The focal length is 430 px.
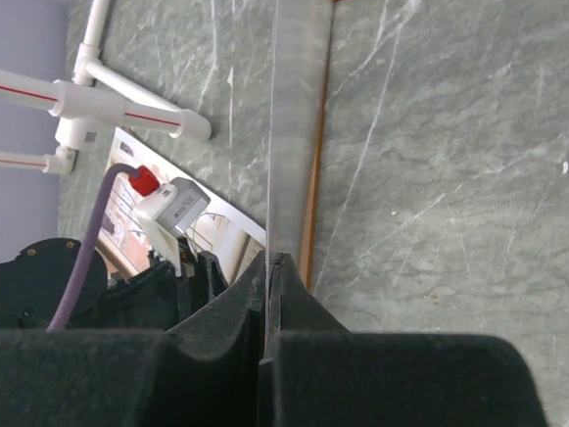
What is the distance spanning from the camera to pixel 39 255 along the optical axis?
0.260 meters

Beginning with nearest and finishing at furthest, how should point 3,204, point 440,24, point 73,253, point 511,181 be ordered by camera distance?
point 73,253, point 511,181, point 440,24, point 3,204

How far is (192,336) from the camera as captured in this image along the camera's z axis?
0.075 metres

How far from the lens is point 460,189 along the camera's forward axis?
326mm

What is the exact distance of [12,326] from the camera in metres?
0.237

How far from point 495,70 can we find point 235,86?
11.50 inches

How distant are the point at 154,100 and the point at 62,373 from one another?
0.591 meters

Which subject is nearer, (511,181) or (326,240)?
(511,181)

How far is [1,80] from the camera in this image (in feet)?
1.136

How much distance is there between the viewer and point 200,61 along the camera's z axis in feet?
1.810

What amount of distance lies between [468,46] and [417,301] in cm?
20.6

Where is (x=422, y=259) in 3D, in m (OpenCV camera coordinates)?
(0.113, 0.037, 0.344)

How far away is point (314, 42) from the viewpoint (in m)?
0.427

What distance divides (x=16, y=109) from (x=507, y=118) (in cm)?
85.2

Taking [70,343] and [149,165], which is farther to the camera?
[149,165]

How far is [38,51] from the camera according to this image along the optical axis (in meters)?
0.841

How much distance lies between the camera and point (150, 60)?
0.633 meters

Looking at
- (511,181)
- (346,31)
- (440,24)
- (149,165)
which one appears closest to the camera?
(511,181)

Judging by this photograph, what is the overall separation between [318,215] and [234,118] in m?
0.171

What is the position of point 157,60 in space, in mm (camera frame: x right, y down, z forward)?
(-186, -225, 619)

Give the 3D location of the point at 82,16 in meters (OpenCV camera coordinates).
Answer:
(-0.387, -0.379, 0.808)

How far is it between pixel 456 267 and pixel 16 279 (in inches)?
11.78
